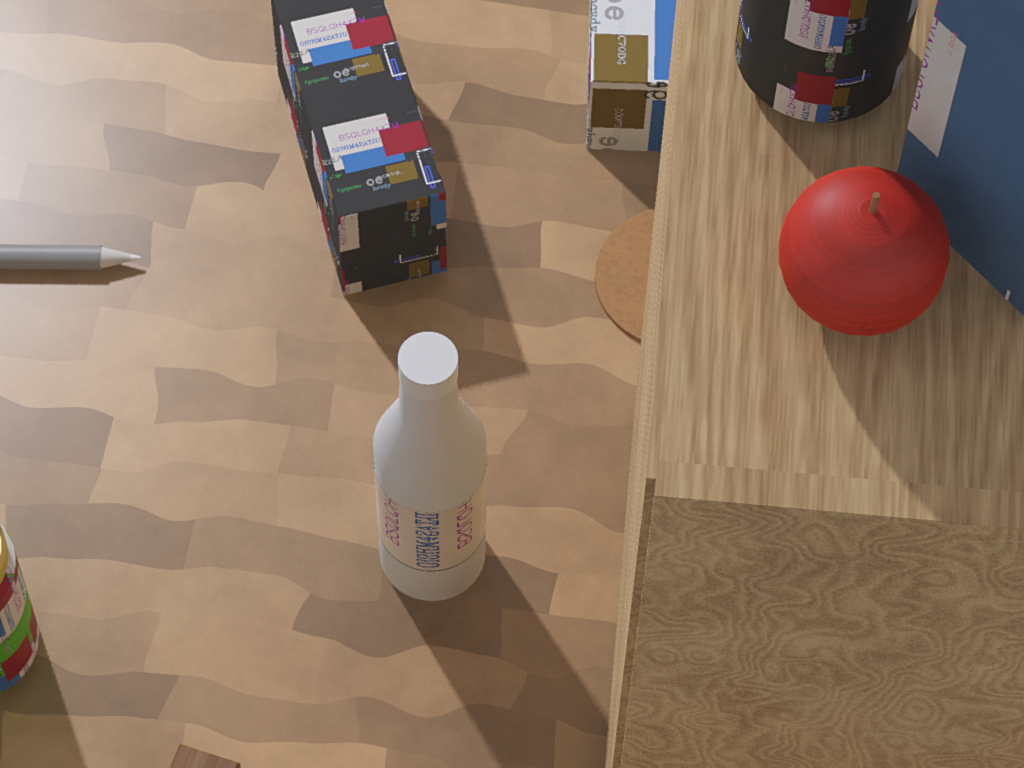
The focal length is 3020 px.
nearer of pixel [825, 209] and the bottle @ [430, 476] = pixel [825, 209]
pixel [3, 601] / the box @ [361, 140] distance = 35 centimeters
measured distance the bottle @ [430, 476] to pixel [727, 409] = 51 centimeters
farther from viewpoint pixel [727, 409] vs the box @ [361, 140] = the box @ [361, 140]
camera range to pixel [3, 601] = 159 centimeters
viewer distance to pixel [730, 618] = 115 centimeters
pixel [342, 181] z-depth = 173 centimeters
